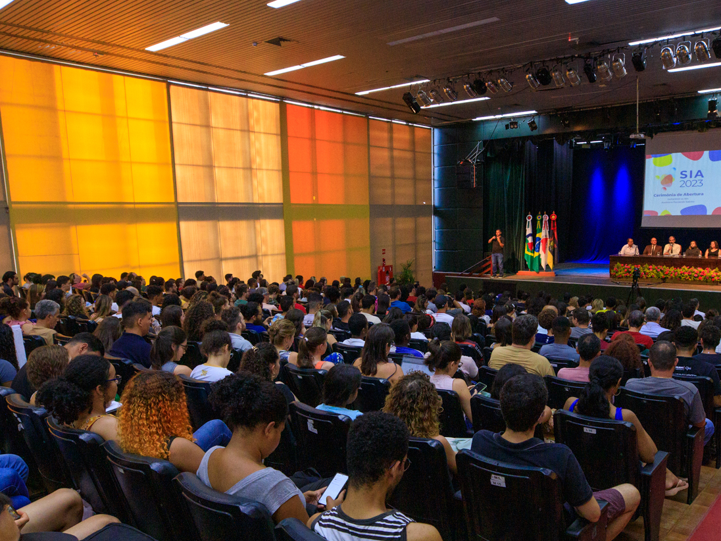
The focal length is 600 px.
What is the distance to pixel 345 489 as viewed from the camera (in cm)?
214

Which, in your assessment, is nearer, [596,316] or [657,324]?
[596,316]

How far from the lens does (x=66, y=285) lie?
30.9 feet

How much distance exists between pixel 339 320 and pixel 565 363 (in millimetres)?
2782

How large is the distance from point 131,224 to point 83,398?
395 inches

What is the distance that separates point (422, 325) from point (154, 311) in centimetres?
339

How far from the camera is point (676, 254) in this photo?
48.7 ft

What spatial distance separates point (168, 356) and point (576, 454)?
9.17ft

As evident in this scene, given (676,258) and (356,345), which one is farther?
(676,258)

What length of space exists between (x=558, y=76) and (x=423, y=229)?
9193 millimetres

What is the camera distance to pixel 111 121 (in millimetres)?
12025

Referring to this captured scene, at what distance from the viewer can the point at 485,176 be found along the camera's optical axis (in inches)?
721

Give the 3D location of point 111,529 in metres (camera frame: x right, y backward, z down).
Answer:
(-0.83, -1.97, 0.87)

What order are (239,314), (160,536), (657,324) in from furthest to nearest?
1. (657,324)
2. (239,314)
3. (160,536)

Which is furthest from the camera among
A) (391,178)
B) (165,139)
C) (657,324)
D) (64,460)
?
(391,178)

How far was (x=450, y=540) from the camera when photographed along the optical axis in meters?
3.00

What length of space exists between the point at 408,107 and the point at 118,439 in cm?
1390

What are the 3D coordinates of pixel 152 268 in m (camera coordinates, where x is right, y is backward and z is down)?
(-4.22, -12.56, 0.01)

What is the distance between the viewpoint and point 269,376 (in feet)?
11.1

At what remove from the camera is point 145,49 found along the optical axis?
1059 cm

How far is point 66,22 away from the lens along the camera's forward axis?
9008 mm

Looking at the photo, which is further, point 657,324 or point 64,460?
point 657,324

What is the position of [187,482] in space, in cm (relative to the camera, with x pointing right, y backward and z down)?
(-62, -212, 77)
